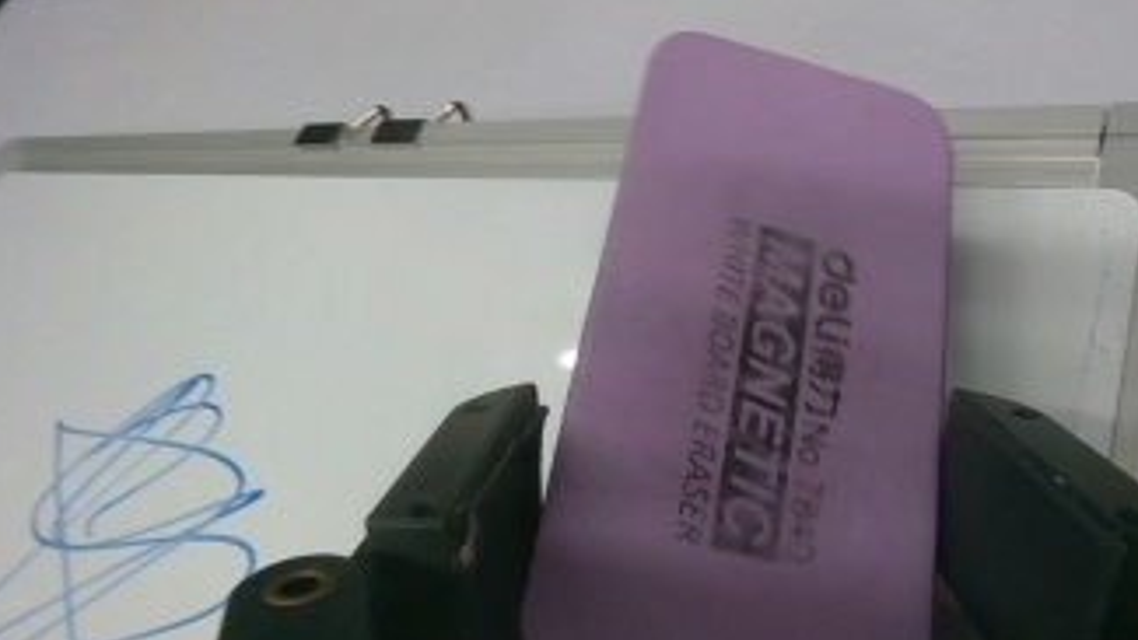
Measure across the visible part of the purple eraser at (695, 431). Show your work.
Real size ≈ 4.5 cm
Endpoints: (565, 426), (936, 443)
Apparent size = √((936 - 565)² + (443 - 426)²) = 371 px
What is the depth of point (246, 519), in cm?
18.1
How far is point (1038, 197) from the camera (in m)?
0.14
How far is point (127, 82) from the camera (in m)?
0.34
